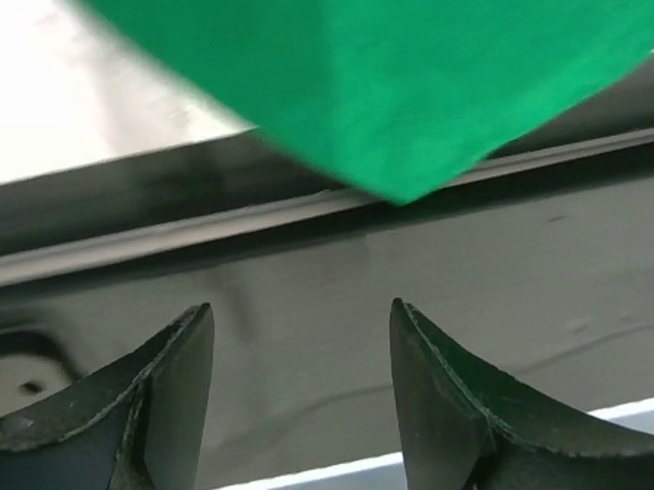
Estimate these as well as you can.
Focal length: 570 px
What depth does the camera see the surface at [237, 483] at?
8.8 in
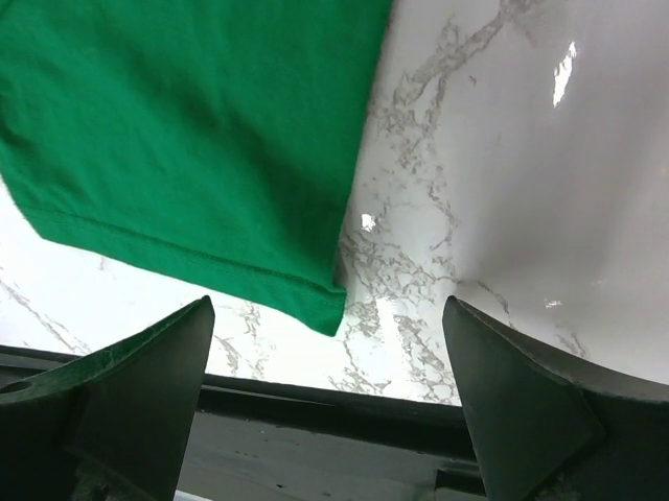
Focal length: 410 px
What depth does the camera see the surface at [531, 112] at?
4.4 in
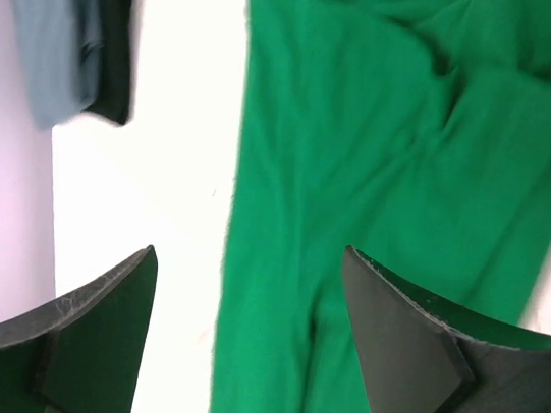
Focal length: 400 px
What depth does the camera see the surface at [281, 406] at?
13.0 in
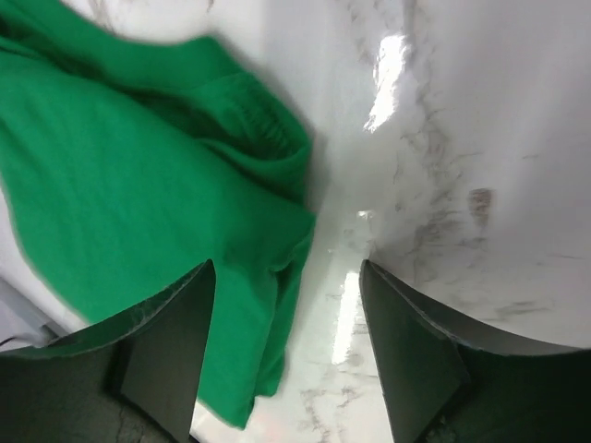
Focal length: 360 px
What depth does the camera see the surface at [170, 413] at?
3.8 in
